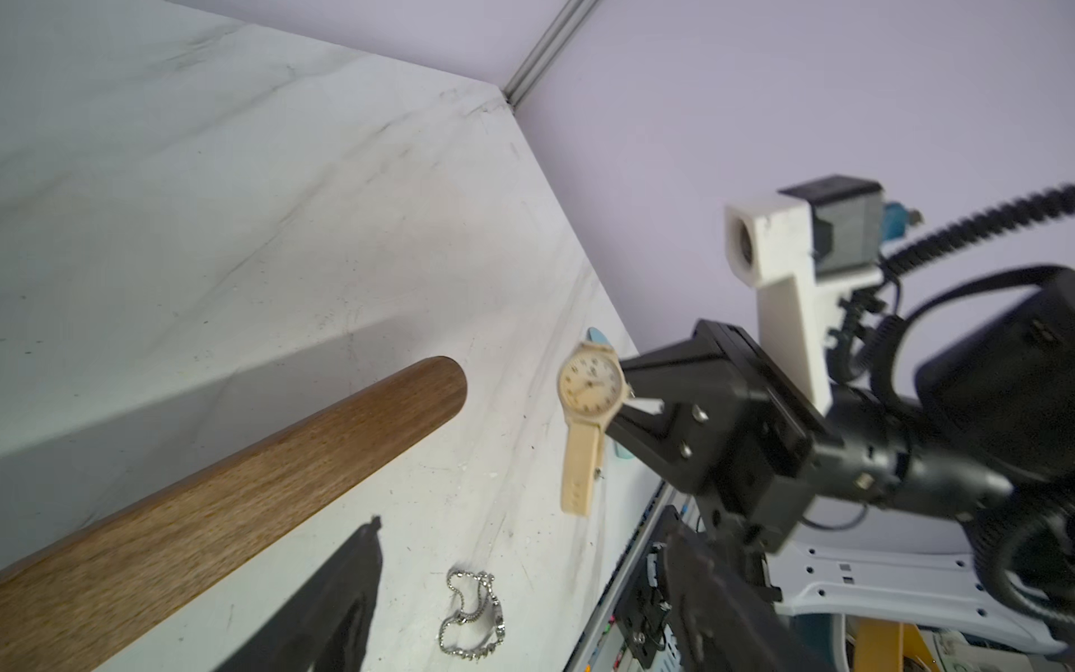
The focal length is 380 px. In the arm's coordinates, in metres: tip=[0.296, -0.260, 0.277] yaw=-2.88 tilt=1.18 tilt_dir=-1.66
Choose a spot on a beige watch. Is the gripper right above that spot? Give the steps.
Beige watch: pixel (591, 386)
Where the gripper would land: (288, 578)
Offset right in the image: about 0.059 m
Offset up in the image: about 0.068 m
Image right, in the arm's axes = (cos(yaw), sin(yaw)) = (cos(-2.88), sin(-2.88)) = (-0.966, -0.259)
Image up, in the arm's axes = (-sin(yaw), cos(yaw)) = (0.259, -0.966)
Move = offset right * image right + offset up * image up = 0.059 * (-0.966, -0.259) + 0.068 * (0.259, -0.966) = (-0.039, -0.081) m
Target = tip + move = (0.296, -0.260) + (-0.039, -0.081) = (0.257, -0.341) m
Length of the move = sqrt((-0.039)^2 + (-0.081)^2) = 0.090 m
Lined up (within 0.02 m)? 0.090 >= 0.02, so no
